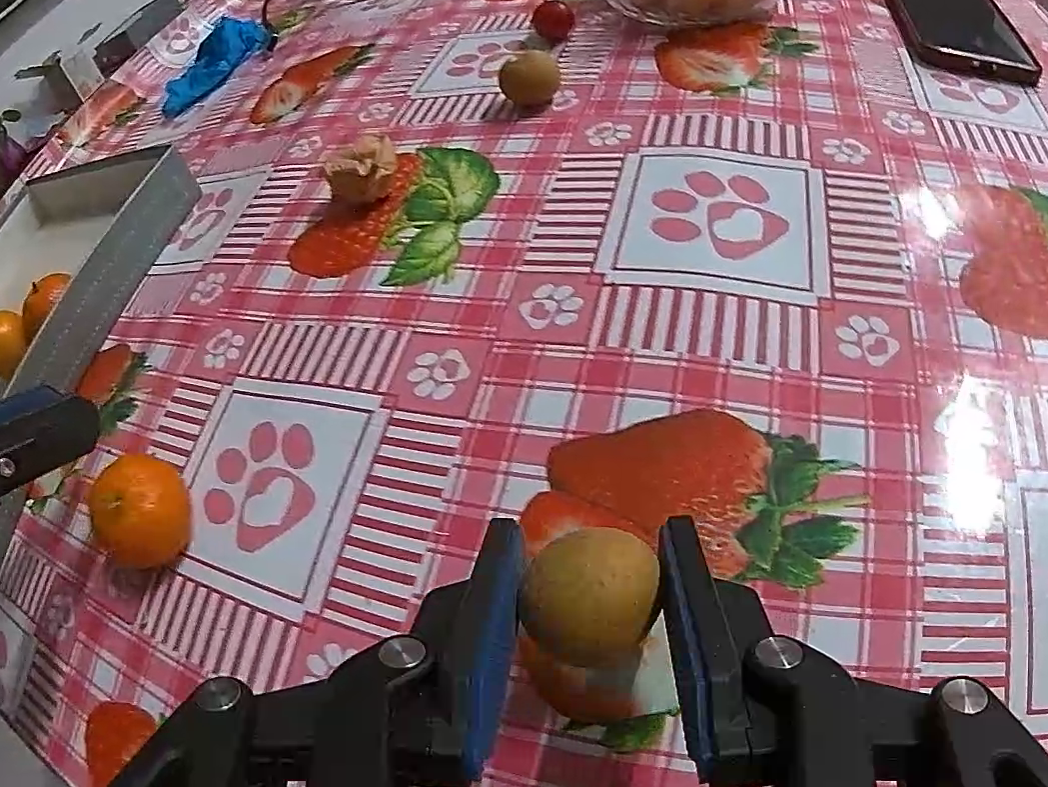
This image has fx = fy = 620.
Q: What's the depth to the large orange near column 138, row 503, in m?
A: The depth is 0.142 m.
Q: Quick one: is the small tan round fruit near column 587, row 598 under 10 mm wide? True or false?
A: False.
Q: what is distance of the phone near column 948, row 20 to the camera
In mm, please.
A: The phone near column 948, row 20 sits about 258 mm away.
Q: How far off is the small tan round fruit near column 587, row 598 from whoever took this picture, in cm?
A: I'd say 9.7 cm.
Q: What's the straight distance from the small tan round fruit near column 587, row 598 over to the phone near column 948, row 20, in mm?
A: About 345 mm apart.
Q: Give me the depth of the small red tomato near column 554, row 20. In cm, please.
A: Roughly 28.1 cm from the viewpoint.
